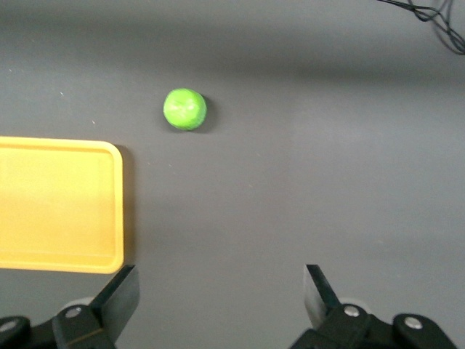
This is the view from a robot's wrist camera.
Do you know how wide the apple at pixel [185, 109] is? 7.8 centimeters
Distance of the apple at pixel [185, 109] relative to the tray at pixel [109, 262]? 34.8 centimeters
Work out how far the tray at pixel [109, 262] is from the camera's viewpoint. 56.9 centimeters
